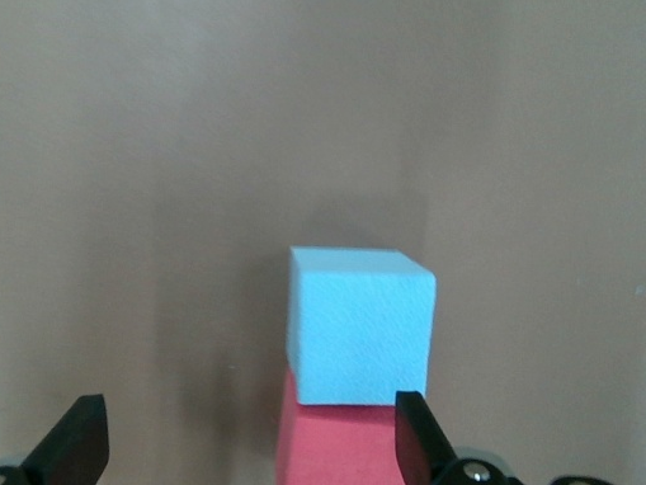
How far in the gripper's pointing direction does the light blue cube at 358,323 lie beyond the fingertips (cm)?

Still 4.3 cm.

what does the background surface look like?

it's a plain, smooth greyish-beige surface with a slight sheen.

To get my fingers lined up with the light blue cube at 358,323, which way and how far do I move sideways (cm)?

For the light blue cube at 358,323: 4.2 cm right.

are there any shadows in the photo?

yes, there are soft shadows on the background.

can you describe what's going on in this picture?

a light blue block sits against a pinkish-red block, which runs off the bottom of the photo. black gripper fingers come in from the lower left and lower right, and the right one overlaps the red block. the rest is a plain greyish-beige surface with some soft shadows.

